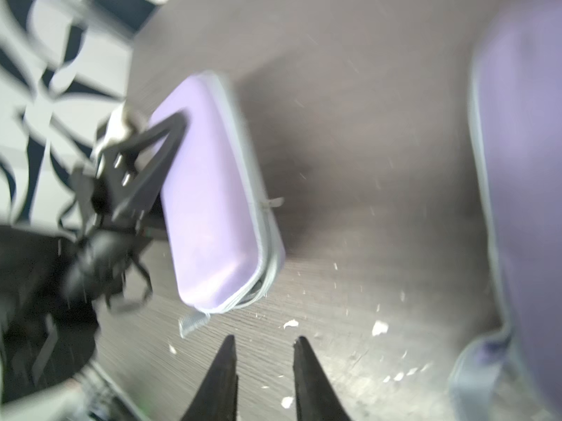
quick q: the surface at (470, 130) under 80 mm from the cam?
no
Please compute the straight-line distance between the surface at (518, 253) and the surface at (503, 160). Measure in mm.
52
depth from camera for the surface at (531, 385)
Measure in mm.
126
